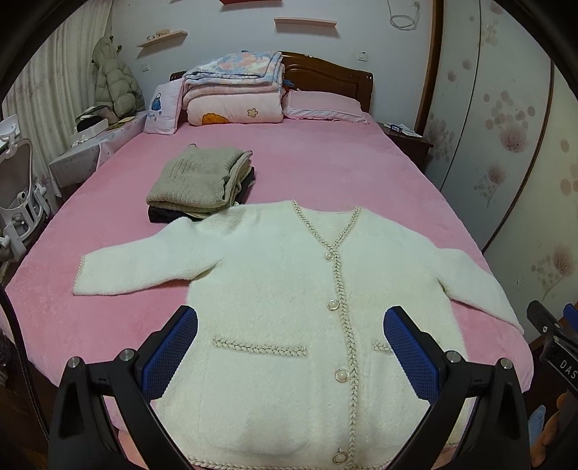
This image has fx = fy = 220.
From the camera, how far is the fluffy white cardigan at [282, 289] in m?
0.414 meters.

Is the pink bed at [325, 170] more remote from the camera than the pillow at [325, 107]? (Y/N)
N.

Which one is deeper in the image, the spot at [237, 400] or the spot at [344, 321]?
The spot at [344, 321].

